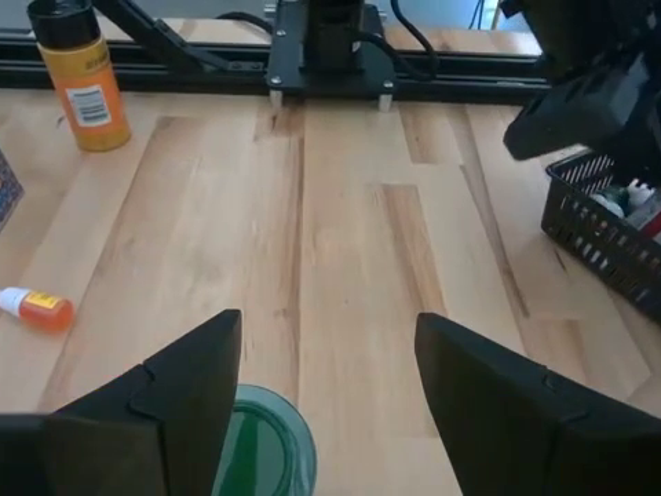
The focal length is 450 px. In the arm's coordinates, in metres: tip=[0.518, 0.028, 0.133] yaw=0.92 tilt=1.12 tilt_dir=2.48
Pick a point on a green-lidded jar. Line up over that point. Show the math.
Green-lidded jar: pixel (269, 453)
Going straight down, the gripper lands at: (313, 493)
Offset right in the image ≈ -0.017 m
Offset up in the image ≈ -0.018 m (measured parallel to the ground, though from here the point appears above the landing spot)
Image right, in the arm's axes = (cos(yaw), sin(yaw)) = (cos(0.92), sin(0.92)) = (0.606, 0.796)
Image up, in the arm's axes = (-sin(yaw), cos(yaw)) = (-0.796, 0.606)
Move = offset right × image right + offset up × image up = -0.017 × (0.606, 0.796) + (-0.018) × (-0.796, 0.606) = (0.004, -0.024) m
Goal = tip + move = (0.518, 0.028) + (0.004, -0.024) = (0.522, 0.004) m
Distance to move = √(0.004² + (-0.024)²) = 0.024 m
Lined up to begin with (within 0.02 m)? 0.024 ≥ 0.02, so no
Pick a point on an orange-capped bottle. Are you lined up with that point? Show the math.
Orange-capped bottle: pixel (46, 310)
Going straight down, the gripper lands at: (313, 493)
Offset right in the image ≈ -0.153 m
Offset up in the image ≈ 0.088 m
Image right, in the arm's axes = (cos(yaw), sin(yaw)) = (cos(0.92), sin(0.92)) = (0.606, 0.796)
Image up, in the arm's axes = (-sin(yaw), cos(yaw)) = (-0.796, 0.606)
Move = offset right × image right + offset up × image up = -0.153 × (0.606, 0.796) + 0.088 × (-0.796, 0.606) = (-0.163, -0.068) m
Goal = tip + move = (0.518, 0.028) + (-0.163, -0.068) = (0.355, -0.040) m
Distance to move = √((-0.163)² + (-0.068)²) = 0.177 m
Lined up (within 0.02 m)? 0.177 ≥ 0.02, so no
